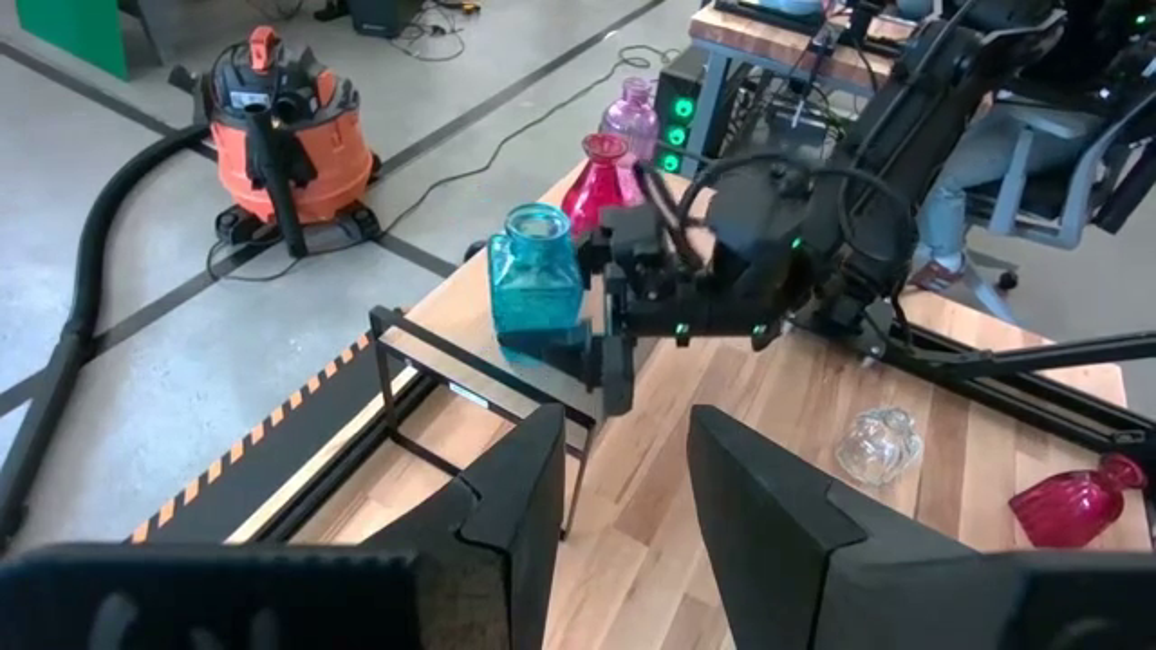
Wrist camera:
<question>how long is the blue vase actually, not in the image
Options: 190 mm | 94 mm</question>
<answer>94 mm</answer>
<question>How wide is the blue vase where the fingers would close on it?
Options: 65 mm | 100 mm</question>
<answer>65 mm</answer>
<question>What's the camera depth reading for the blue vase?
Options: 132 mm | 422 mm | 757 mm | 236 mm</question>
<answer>422 mm</answer>
